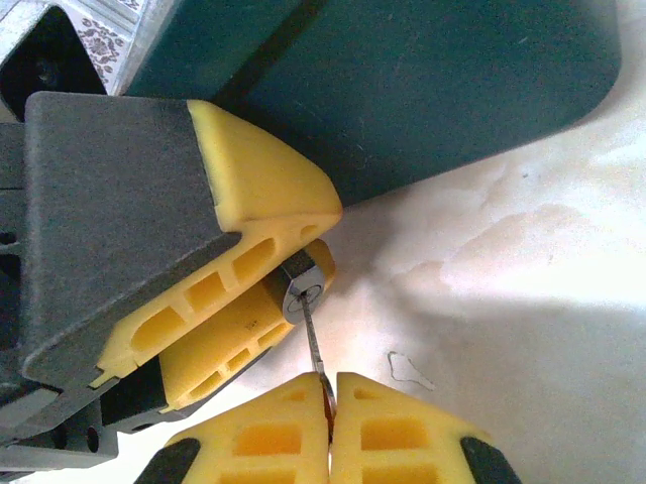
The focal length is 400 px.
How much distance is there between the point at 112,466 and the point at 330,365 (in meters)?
0.188

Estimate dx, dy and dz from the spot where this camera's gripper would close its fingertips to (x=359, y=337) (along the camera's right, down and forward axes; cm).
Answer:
(1.1, -0.7, 2.9)

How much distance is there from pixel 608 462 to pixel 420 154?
76 millimetres

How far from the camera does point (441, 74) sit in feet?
0.259

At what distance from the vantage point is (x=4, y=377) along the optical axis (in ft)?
0.198

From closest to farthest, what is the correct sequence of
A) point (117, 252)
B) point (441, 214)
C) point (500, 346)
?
point (117, 252), point (500, 346), point (441, 214)

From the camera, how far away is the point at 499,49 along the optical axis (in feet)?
0.241

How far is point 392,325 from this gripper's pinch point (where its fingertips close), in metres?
0.032

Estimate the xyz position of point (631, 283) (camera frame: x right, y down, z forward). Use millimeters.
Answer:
(59, 7, 76)

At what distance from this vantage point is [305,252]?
9.6cm

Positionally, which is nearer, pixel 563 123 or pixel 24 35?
pixel 563 123

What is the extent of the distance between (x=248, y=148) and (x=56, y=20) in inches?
3.47

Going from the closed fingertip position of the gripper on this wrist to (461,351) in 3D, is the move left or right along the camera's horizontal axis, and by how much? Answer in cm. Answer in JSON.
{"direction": "right", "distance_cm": 3.3}

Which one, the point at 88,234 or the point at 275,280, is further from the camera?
the point at 275,280

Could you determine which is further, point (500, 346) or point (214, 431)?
point (500, 346)

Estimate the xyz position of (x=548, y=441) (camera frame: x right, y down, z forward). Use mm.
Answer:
(45, 39, 78)

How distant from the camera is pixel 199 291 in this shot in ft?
0.257

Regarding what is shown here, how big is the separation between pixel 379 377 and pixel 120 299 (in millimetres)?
76

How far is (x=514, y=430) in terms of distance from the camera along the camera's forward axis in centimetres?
8.3

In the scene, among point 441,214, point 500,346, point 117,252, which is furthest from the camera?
point 441,214

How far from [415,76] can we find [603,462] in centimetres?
8.0

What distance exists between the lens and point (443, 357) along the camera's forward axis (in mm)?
100

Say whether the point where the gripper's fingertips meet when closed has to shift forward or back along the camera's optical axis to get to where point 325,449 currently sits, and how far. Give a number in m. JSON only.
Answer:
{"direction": "back", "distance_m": 0.031}

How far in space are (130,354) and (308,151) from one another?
0.063 m

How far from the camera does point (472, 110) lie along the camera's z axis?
8.9 centimetres

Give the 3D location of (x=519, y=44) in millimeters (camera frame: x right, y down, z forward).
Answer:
(36, -37, 73)

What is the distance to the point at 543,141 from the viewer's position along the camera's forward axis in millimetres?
98
